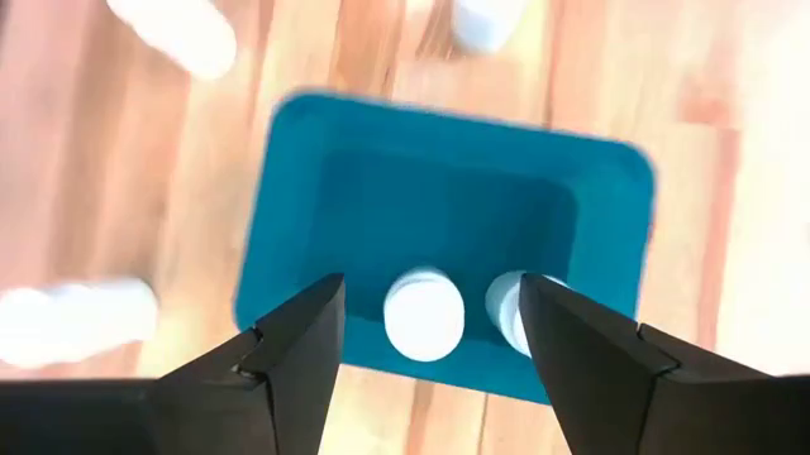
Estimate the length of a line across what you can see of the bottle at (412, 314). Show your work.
True size ≈ 3.7 cm
Edge pixels: (384, 314), (463, 314)
Size in the image = 463 − 384 = 79 px
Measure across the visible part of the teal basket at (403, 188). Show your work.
True size ≈ 18.1 cm
Edge pixels: (255, 215), (637, 282)
Size in the image = √((637 − 255)² + (282 − 215)²) = 388 px
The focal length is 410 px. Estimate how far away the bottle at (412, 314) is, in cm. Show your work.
Distance from the camera = focal length × true size / size in the image = 410 × 3.7 / 79 = 19.2 cm
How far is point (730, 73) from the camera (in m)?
0.26
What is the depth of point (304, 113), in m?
0.21
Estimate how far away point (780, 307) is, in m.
0.25
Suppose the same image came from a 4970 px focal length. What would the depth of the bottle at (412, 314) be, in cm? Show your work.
Distance from the camera = focal length × true size / size in the image = 4970 × 3.7 / 79 = 232.8 cm
